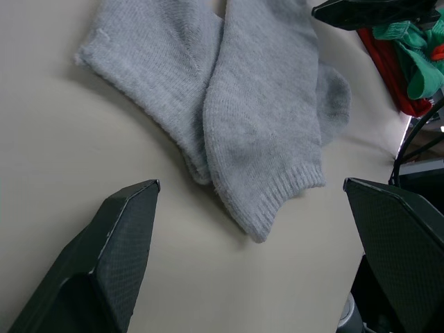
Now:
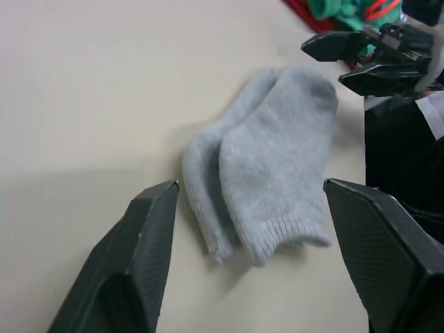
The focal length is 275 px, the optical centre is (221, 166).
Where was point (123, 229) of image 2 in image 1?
on the gripper
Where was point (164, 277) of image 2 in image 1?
on the gripper
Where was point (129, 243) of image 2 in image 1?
on the gripper
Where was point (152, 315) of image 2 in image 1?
on the gripper
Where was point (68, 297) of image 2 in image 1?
on the gripper
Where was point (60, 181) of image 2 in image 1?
out of view
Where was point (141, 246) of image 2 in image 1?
on the gripper
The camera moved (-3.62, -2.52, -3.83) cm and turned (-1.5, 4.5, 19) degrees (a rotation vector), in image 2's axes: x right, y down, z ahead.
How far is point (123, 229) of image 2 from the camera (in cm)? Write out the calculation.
Same point in image 1: it moves with the camera, so can't triangulate
Depth by eye: about 6.7 cm
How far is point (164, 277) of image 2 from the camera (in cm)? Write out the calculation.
Same point in image 1: it moves with the camera, so can't triangulate
Depth by eye: about 7.8 cm
